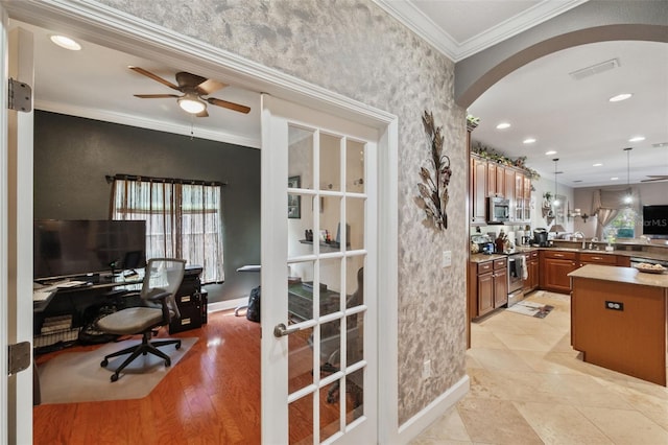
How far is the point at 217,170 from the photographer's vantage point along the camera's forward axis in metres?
4.36

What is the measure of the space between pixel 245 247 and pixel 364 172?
3.60 meters

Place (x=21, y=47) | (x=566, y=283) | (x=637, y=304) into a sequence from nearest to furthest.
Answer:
(x=21, y=47) → (x=637, y=304) → (x=566, y=283)

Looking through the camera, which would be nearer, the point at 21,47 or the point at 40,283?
the point at 21,47

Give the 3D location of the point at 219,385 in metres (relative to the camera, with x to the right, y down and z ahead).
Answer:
(-1.02, 1.46, 2.40)

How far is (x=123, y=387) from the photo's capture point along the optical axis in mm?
2383

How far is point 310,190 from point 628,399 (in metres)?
3.12

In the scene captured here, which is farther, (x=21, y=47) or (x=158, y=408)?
(x=158, y=408)

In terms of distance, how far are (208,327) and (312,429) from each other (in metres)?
2.81

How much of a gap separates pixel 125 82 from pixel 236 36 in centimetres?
247

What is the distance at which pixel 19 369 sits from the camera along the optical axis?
0.79 metres

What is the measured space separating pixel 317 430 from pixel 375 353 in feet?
1.71

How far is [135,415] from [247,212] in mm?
3141

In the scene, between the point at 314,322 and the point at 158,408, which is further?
the point at 158,408

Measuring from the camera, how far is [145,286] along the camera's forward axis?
2965mm

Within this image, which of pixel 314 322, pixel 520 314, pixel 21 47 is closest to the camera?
pixel 21 47

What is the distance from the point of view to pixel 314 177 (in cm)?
145

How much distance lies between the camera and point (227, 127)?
413 centimetres

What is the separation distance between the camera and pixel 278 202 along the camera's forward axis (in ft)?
4.29

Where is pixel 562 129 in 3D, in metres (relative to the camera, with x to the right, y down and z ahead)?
(3.39, -1.39, 4.00)

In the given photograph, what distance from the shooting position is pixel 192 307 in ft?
12.0

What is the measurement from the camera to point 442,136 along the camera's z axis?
2041 millimetres

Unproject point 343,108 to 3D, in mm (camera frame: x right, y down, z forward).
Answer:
(53, -610, 1434)
